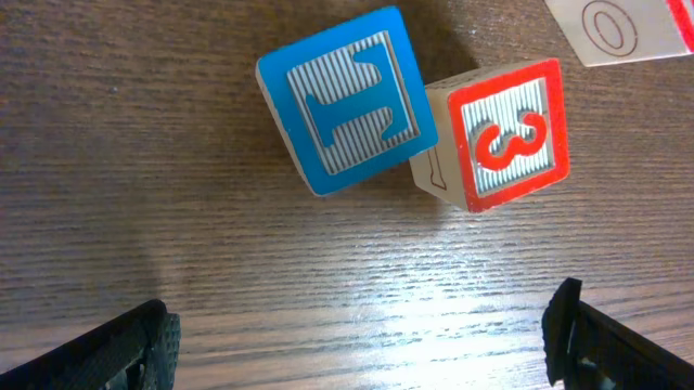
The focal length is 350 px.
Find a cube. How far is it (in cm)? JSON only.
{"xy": [618, 30], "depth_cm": 9.7}
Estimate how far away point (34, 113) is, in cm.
8.4
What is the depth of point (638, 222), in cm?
14.4
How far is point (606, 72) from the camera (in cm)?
12.2
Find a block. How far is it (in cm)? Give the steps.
Position in the image: (341, 81)
Opposite edges: (322, 31), (379, 171)
Span in pixels = √((379 − 322)² + (171 − 31)²) = 151 px
True span ≈ 3.0 cm
Depth = focal length × true span ÷ span in pixels = 350 × 3.0 ÷ 151 = 7.0 cm
